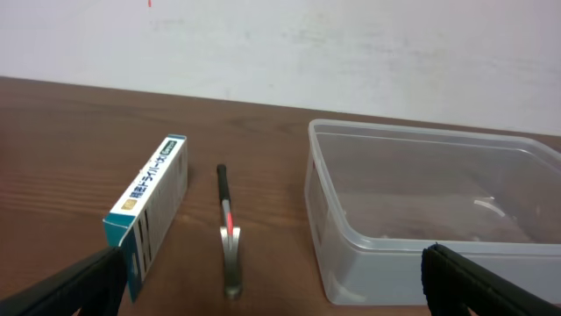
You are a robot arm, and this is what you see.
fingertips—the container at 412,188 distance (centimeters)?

Roughly 36.2 cm

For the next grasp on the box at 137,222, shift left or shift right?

Left

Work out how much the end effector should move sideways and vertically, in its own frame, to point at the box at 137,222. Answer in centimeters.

Left: 10.9 cm and down: 6.5 cm

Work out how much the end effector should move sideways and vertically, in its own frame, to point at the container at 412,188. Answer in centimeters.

Right: 18.6 cm and down: 14.4 cm

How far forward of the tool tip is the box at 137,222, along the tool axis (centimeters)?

Roughly 9.9 cm

